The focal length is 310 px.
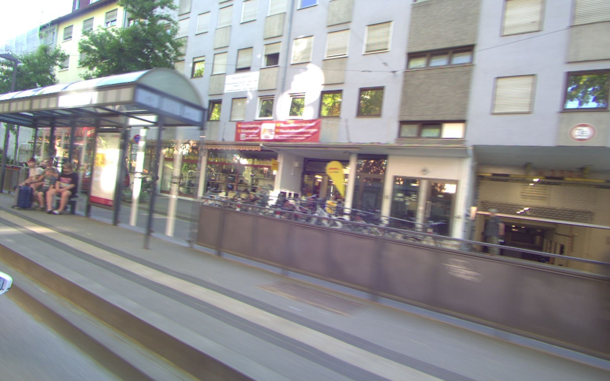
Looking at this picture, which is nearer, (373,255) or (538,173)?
(373,255)

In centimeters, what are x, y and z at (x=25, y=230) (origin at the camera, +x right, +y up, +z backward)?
(-477, -52, -533)

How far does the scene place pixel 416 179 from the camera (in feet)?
41.7

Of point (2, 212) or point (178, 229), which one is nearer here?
point (2, 212)

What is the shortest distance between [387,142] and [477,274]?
10.5 m

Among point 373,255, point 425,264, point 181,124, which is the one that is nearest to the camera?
point 425,264

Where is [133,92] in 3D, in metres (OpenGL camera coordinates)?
(-2.60, 1.54, -4.72)

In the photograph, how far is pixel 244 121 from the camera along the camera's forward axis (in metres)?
17.7

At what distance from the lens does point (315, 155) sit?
1606cm

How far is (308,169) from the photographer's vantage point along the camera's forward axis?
18345 millimetres

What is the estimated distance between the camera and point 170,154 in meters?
21.1

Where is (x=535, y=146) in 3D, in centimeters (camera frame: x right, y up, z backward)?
(784, 173, -1075)

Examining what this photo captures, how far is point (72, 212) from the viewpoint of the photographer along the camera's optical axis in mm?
7977

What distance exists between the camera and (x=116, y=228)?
6914 millimetres

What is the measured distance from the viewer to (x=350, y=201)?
14.1 m

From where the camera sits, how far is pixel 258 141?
15314 mm

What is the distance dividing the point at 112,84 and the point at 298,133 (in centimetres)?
939

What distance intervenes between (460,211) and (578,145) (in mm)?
4018

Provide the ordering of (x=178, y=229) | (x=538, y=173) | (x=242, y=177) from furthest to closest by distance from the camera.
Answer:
(x=242, y=177), (x=538, y=173), (x=178, y=229)

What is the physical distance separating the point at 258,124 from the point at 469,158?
30.9 feet

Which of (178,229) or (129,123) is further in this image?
(178,229)

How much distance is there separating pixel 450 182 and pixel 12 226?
12614 mm

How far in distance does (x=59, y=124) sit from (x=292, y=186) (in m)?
10.6
